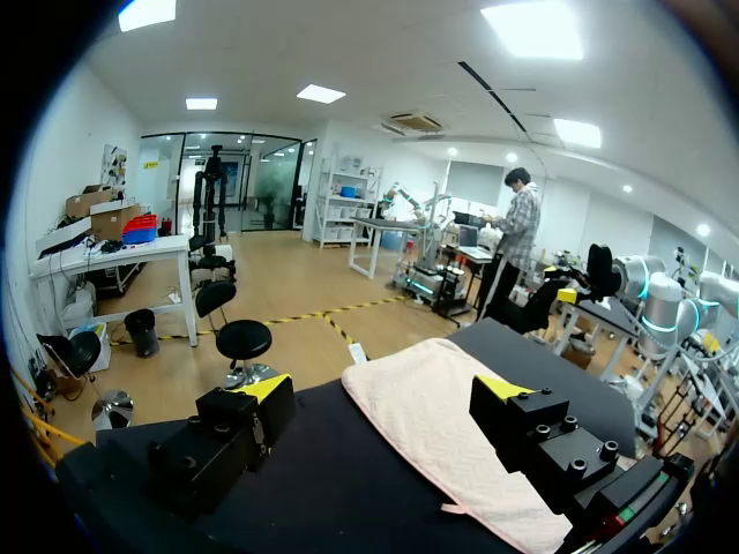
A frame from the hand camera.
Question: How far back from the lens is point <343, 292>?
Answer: approximately 2.61 metres

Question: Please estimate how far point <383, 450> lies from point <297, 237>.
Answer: approximately 4.73 metres

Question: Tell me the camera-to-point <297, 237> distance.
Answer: approximately 4.59 metres

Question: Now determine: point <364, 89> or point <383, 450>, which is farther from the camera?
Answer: point <364, 89>

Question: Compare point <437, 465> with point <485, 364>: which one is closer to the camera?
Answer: point <437, 465>

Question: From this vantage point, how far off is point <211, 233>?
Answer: approximately 2.22 metres

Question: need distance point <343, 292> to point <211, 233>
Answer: approximately 1.66 metres

